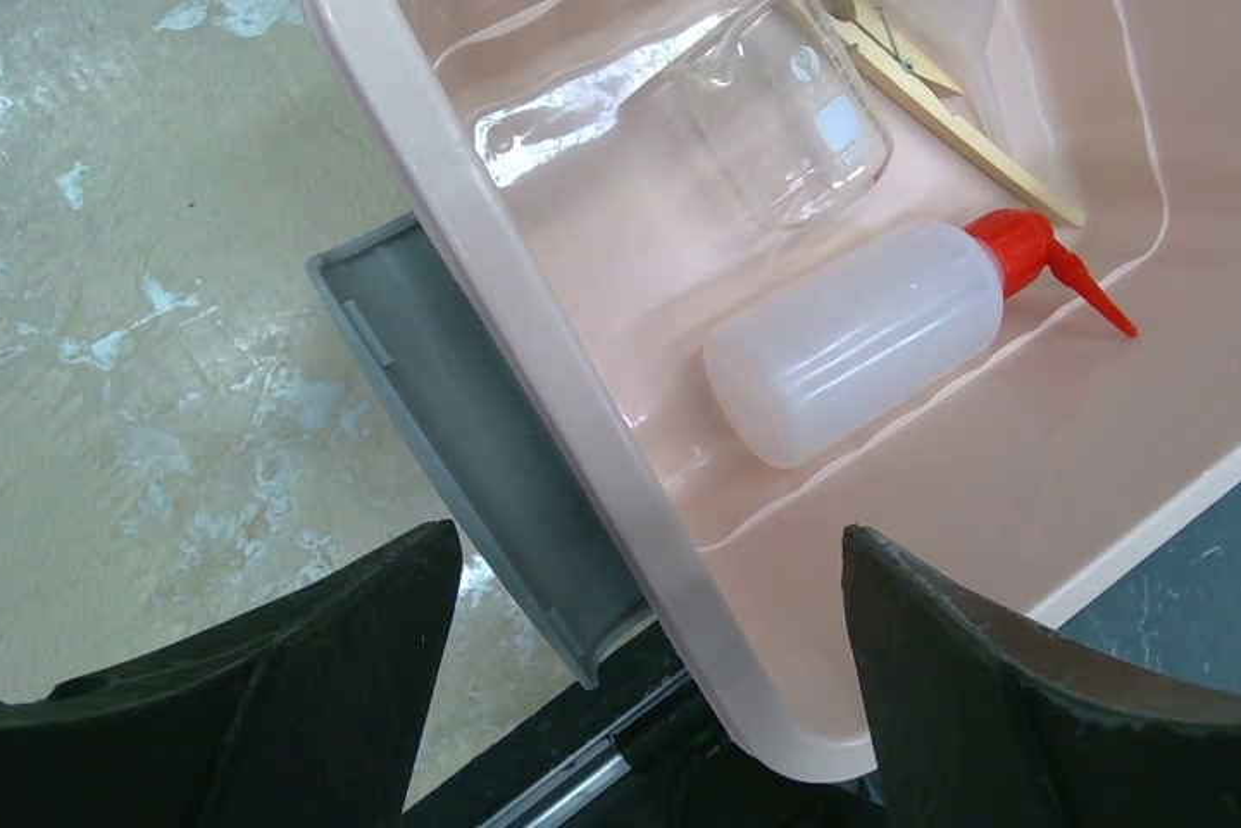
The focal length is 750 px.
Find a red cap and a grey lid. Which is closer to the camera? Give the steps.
Red cap: at (1012, 232), depth ≈ 28.9 cm
Grey lid: at (419, 340), depth ≈ 14.0 cm
Comparison: 14.0 < 28.9
Closer: grey lid
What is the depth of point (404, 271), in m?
0.138
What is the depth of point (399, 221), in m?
0.137
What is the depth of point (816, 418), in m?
0.253
